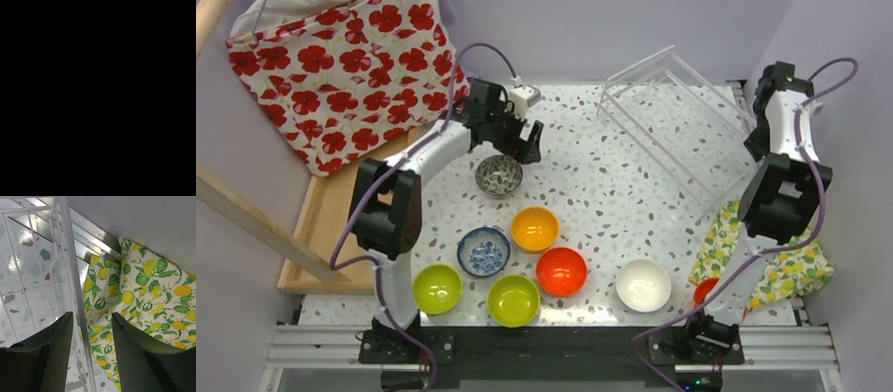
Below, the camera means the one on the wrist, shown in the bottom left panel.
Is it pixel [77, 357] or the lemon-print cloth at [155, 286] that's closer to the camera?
the lemon-print cloth at [155, 286]
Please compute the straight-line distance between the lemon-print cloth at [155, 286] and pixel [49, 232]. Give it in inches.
7.0 in
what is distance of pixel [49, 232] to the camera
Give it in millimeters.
218 mm
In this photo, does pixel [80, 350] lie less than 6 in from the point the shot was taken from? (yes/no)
no
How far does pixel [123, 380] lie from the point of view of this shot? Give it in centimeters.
10.3 cm
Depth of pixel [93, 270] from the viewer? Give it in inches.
9.7 in
